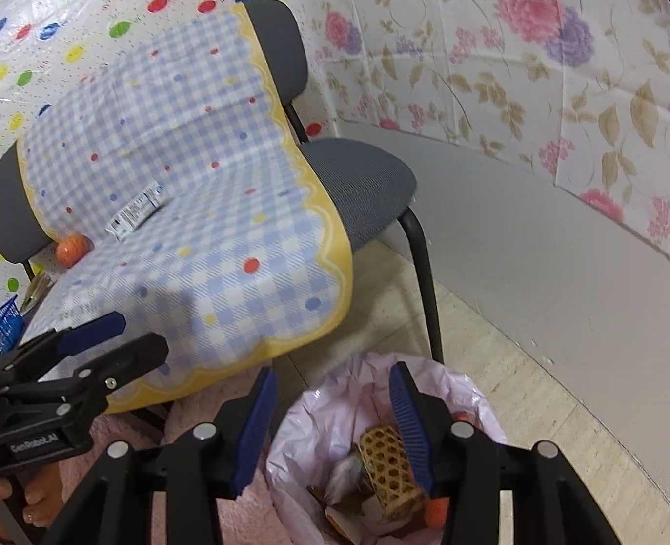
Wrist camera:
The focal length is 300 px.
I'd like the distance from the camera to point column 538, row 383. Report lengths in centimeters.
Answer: 52.9 cm
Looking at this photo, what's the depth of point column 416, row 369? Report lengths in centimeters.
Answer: 33.9 cm
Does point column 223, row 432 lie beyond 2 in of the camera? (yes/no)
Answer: Yes
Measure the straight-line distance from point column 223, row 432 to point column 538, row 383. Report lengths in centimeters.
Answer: 69.6 cm
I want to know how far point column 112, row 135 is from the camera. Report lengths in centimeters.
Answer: 41.7 cm
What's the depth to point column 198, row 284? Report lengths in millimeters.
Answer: 259 mm
